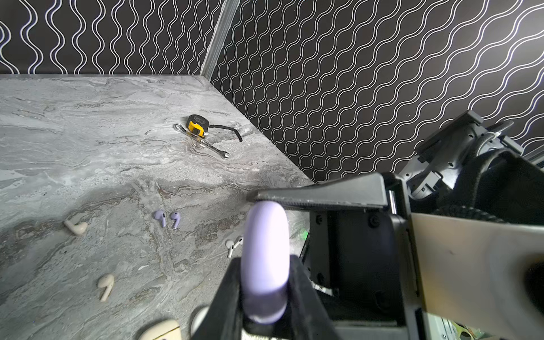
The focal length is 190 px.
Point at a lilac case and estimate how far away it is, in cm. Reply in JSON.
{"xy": [265, 229], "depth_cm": 8.2}
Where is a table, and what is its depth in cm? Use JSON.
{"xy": [88, 132], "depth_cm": 40.8}
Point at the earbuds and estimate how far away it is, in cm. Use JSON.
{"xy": [177, 218], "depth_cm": 38.6}
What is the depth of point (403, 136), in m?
0.603
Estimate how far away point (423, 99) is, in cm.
55.1
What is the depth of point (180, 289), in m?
0.321
